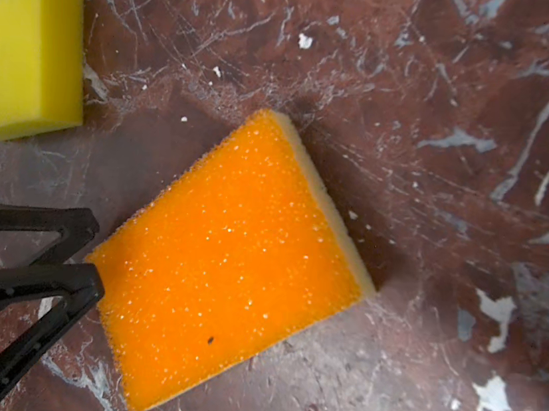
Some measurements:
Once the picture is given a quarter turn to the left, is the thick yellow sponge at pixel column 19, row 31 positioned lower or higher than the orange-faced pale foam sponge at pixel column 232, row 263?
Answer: lower
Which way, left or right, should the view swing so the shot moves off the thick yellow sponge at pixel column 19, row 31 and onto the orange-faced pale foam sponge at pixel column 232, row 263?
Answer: right
